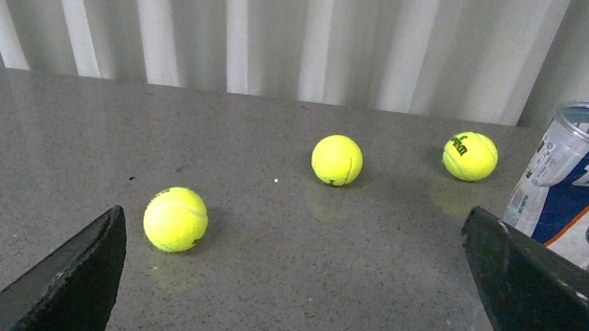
can in view:
Yep.
